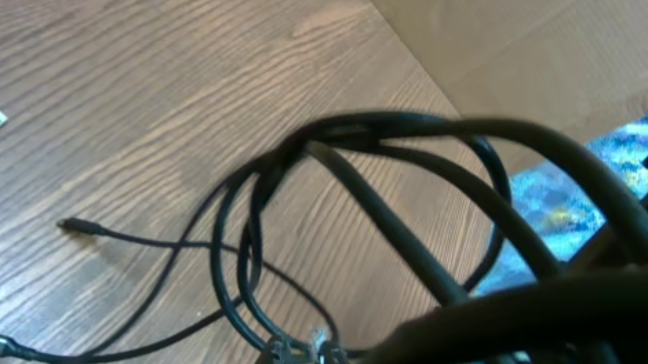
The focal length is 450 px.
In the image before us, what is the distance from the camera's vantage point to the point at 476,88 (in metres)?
0.79

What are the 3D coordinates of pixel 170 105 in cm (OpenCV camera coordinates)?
(-14.4, -7.1, 41.9)

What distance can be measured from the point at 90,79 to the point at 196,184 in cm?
12.4

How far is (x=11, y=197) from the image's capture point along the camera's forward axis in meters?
0.30

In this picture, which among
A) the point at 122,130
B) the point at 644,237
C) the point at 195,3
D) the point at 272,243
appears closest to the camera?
the point at 644,237

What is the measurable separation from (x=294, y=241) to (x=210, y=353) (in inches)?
5.55

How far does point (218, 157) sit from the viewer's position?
1.406 feet

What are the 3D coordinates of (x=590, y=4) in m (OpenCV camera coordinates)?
(0.380, -0.252, 0.653)

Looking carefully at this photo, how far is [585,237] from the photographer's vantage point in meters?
0.87

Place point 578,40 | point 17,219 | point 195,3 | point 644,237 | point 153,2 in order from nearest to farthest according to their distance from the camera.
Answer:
point 644,237, point 17,219, point 153,2, point 195,3, point 578,40

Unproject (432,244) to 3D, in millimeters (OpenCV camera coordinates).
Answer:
(144, 84, 597)

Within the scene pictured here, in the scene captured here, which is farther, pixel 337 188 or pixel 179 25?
pixel 337 188

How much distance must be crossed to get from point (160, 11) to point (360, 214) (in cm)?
30.6

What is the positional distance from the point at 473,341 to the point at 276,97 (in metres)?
0.48

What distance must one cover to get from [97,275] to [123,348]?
0.181ft

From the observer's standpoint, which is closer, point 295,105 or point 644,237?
point 644,237

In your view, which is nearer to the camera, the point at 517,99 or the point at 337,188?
the point at 337,188

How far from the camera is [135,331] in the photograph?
314 mm

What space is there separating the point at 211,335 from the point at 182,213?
4.15 inches

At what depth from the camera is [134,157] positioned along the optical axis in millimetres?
373

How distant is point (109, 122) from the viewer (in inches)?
14.64

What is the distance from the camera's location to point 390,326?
48.4 cm

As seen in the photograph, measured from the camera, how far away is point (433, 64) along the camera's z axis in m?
0.79
